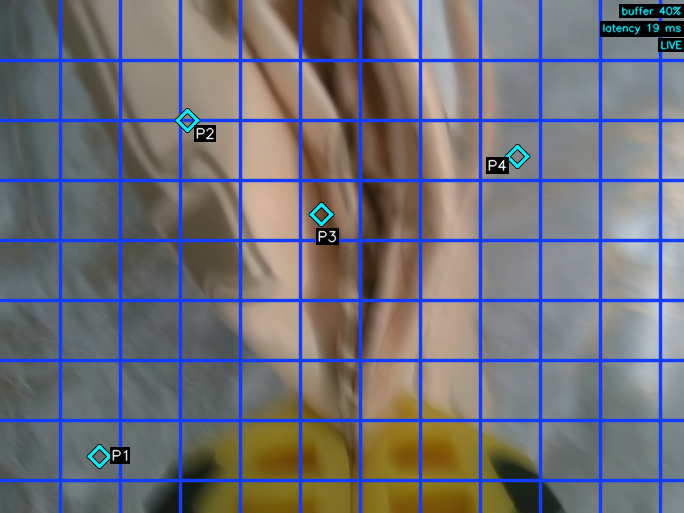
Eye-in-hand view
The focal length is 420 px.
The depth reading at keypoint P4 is 6.9in.
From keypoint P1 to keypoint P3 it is 8.3in.
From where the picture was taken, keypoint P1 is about 8.2in away.
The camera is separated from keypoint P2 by 2.4in.
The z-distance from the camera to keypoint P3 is 2.8in.
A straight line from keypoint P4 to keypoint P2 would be 5.9in long.
